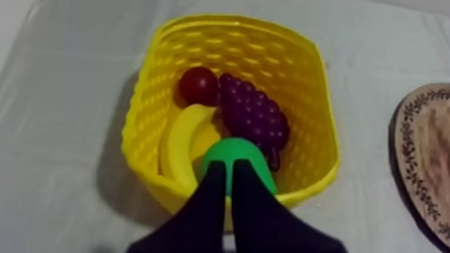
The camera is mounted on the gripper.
distance the banana @ [179, 142] to the small red fruit @ [198, 85]: 8.2 cm
object width the small red fruit: 5.1 cm
the banana camera distance: 36.8 cm
the yellow basket z distance from camera: 41.1 cm
